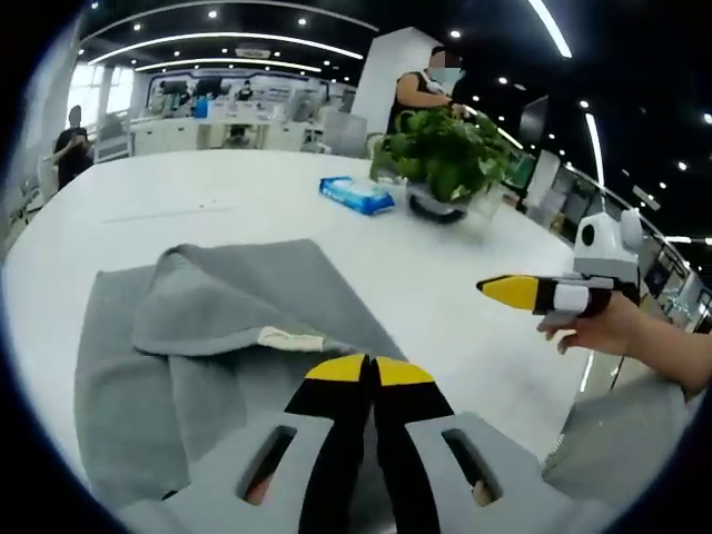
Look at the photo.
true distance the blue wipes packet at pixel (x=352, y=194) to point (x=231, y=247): 30.9cm
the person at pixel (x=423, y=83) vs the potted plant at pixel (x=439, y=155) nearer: the potted plant
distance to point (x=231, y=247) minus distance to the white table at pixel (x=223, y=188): -18.9cm
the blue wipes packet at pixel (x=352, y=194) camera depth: 51.2cm
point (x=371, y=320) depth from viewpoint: 24.7cm
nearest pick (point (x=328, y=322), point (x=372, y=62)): point (x=328, y=322)
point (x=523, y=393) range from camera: 20.0cm
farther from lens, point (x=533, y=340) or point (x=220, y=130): point (x=220, y=130)
